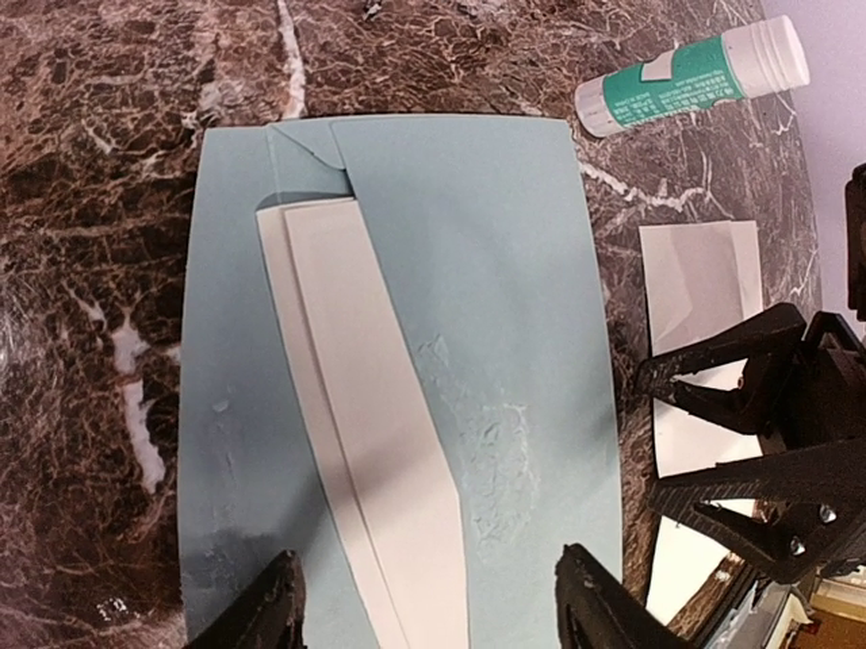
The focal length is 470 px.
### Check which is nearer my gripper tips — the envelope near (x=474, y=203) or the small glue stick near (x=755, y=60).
The envelope, it's closer.

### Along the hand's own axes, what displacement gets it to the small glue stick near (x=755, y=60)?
It's 0.096 m to the right, 0.120 m up and 0.059 m forward.

